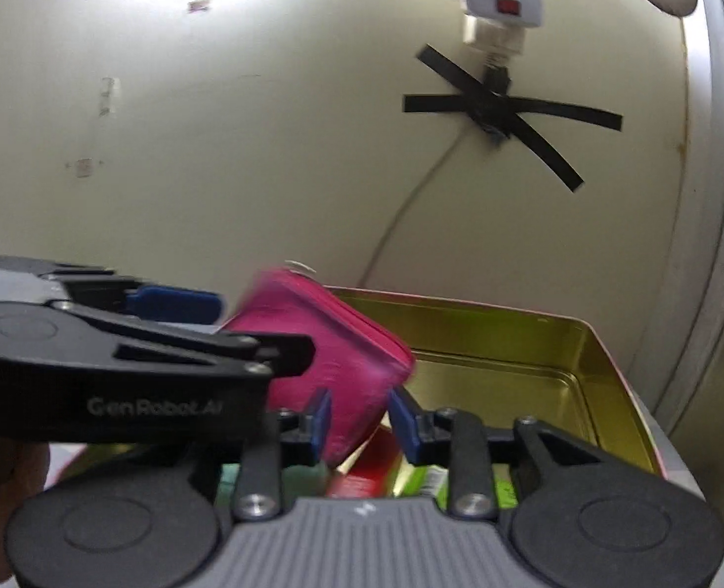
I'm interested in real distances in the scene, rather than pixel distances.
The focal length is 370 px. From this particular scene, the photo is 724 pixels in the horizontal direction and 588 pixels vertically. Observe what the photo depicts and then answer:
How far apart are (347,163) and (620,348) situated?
1.260 ft

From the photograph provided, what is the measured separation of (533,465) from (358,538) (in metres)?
0.042

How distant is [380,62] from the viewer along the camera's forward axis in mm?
295

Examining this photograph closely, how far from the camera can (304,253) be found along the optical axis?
38.7 centimetres

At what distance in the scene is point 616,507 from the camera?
0.149ft

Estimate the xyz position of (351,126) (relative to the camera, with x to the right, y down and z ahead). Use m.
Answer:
(-0.011, -0.161, 0.326)

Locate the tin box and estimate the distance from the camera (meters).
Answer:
(578,365), 0.276 meters

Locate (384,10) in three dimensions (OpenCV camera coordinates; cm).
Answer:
(2.0, -27.0, 27.0)

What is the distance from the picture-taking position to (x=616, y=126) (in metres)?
0.276

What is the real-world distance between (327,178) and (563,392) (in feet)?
0.982

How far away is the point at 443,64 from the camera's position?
0.286 metres

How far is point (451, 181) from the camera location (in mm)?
334

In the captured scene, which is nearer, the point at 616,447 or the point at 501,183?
the point at 616,447

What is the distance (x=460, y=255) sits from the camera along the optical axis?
1.186 feet

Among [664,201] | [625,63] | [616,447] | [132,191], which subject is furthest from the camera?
[132,191]

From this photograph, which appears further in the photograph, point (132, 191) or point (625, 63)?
point (132, 191)

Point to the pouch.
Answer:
(325, 345)

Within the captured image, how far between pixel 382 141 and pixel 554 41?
208 millimetres

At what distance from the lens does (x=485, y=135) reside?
310mm
